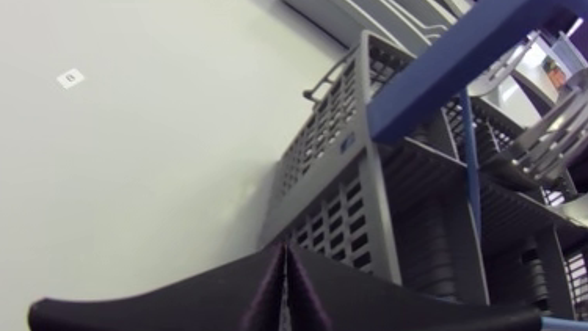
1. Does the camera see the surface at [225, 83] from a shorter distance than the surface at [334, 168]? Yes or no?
no
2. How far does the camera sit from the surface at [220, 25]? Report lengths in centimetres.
32.1
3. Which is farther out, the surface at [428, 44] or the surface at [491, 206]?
surface at [428, 44]
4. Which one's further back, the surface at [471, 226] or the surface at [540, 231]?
surface at [540, 231]
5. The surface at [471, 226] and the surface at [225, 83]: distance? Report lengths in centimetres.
21.3
